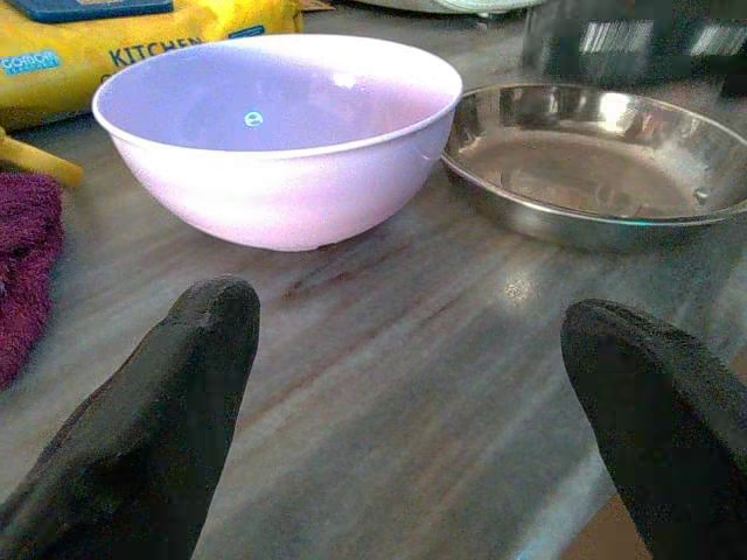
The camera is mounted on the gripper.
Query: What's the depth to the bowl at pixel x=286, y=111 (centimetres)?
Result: 24.0 centimetres.
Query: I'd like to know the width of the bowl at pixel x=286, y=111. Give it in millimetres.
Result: 114 millimetres.
